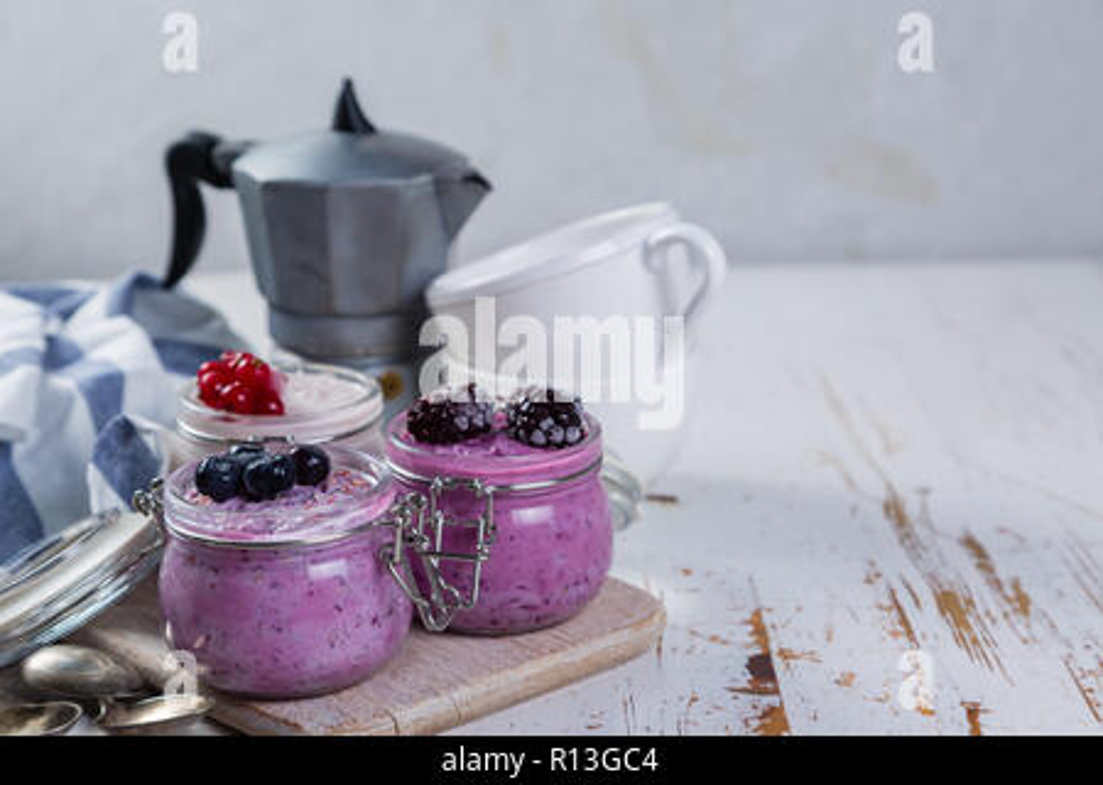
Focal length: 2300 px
The camera sees the blackberry at pixel column 452, row 415 at a depth of 79.0 centimeters.
Comparing the metal spoon at pixel column 79, row 673 and the white ceramic mug at pixel column 589, row 275, the more distant object is the white ceramic mug.
From the glass jar at pixel column 285, row 582 to the white ceramic mug at pixel column 589, row 275 it is 21.7 centimeters.
The depth of the wooden cutting board is 76.8 centimeters.
Measured in 3D, the distance from the metal spoon at pixel column 79, row 673 to the wooden cutting board at pixel column 417, row 668 is 11.1 centimeters.
